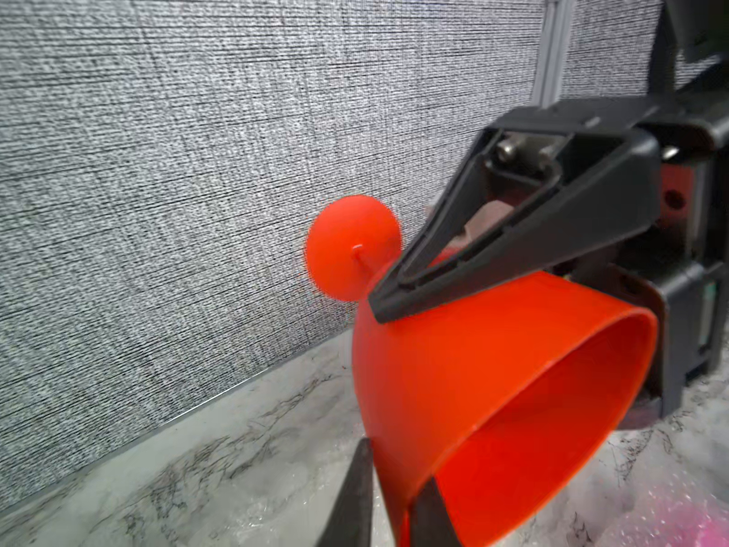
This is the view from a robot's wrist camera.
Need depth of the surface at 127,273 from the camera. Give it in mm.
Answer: 367 mm
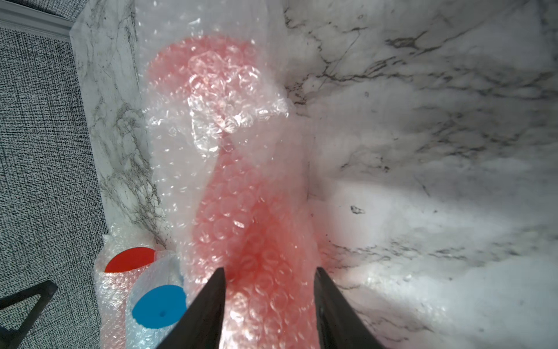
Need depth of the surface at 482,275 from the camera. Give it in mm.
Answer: 97 mm
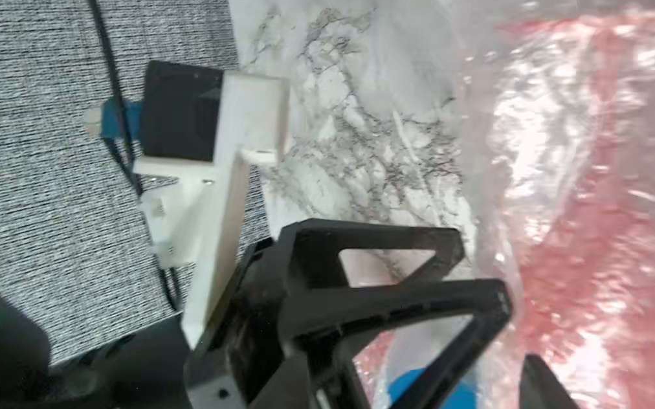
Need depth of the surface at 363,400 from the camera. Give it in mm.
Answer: 149 mm
